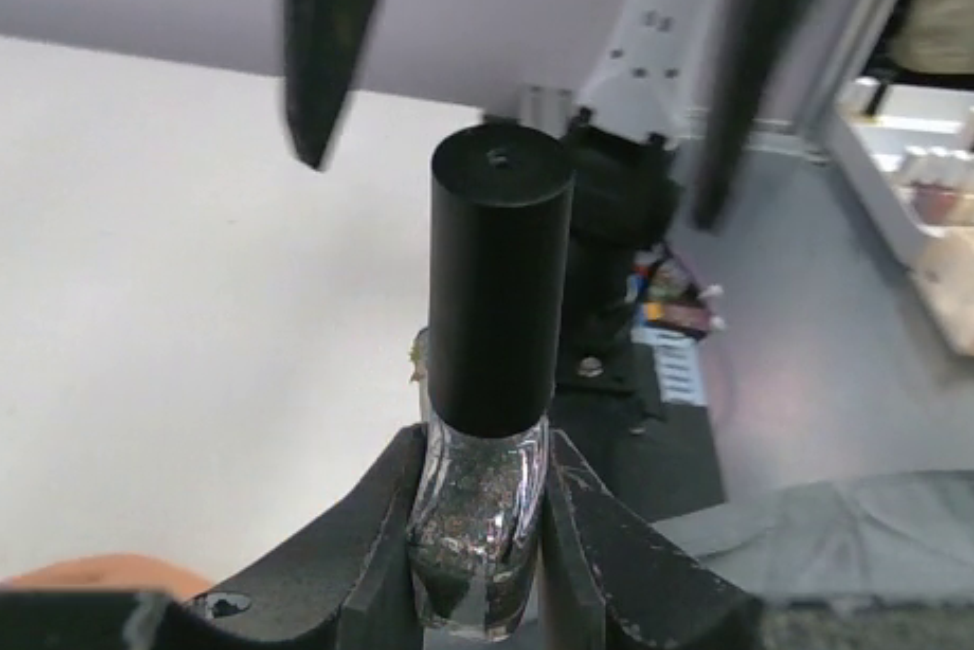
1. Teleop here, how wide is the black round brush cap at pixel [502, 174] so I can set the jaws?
14 mm
